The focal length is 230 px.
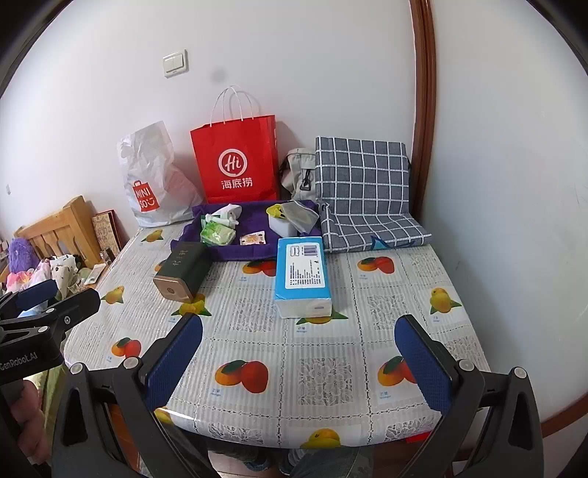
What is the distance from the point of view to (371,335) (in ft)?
1.123

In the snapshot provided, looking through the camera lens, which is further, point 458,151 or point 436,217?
point 436,217

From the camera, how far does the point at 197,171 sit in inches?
28.01

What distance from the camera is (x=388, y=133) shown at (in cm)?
65.5

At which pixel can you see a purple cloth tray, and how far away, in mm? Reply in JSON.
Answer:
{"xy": [254, 250], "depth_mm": 483}

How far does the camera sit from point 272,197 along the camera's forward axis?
665 mm

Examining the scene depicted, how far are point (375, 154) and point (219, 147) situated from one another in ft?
1.424

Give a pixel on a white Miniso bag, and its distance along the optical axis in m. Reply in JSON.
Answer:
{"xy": [151, 180], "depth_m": 0.517}

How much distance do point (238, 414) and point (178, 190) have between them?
1.958 feet

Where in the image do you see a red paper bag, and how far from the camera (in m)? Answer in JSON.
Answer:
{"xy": [237, 161], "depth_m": 0.591}

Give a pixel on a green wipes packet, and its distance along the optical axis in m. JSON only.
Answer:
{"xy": [217, 233], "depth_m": 0.518}

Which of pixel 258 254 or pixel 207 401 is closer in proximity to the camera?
pixel 207 401

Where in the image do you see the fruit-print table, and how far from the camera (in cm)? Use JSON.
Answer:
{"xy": [294, 353], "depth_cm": 32.8}

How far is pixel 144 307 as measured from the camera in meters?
0.395

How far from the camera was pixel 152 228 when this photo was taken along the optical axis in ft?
2.101

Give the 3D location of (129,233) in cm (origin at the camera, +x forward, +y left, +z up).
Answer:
(85.5, 80.6, 8.1)

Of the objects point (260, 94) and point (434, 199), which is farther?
point (434, 199)

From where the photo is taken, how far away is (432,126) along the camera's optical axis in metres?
0.572

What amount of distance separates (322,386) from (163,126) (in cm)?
72.1

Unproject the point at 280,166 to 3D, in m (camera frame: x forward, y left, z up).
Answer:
(0.691, 0.058, 0.271)

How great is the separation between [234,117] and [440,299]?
0.752 metres

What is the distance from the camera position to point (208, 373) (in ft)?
0.977

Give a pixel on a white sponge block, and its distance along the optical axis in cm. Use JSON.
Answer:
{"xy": [281, 224], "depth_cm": 52.2}
